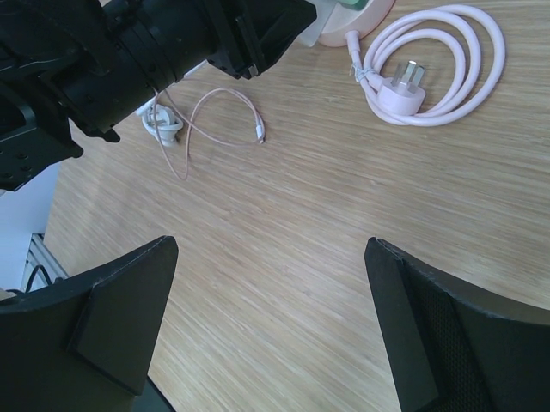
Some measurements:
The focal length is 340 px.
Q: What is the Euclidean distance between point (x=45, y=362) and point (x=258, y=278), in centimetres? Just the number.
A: 31.5
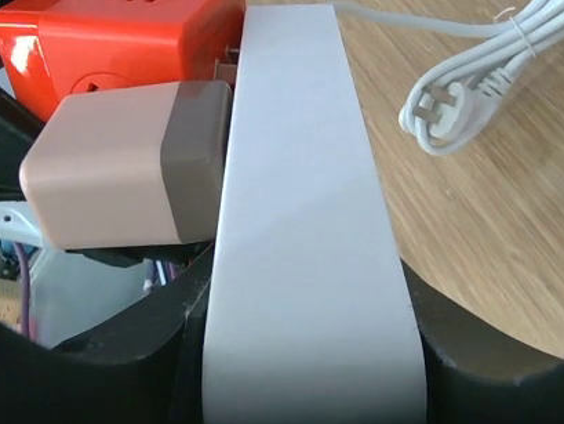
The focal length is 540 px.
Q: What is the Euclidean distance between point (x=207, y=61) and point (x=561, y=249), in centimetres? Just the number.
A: 24.5
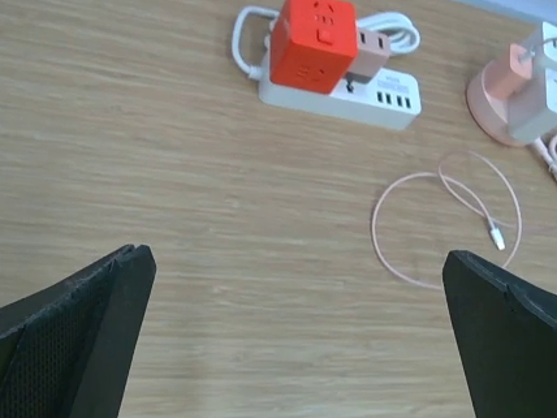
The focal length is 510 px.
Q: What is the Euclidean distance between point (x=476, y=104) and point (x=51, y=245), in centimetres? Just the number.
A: 44.1
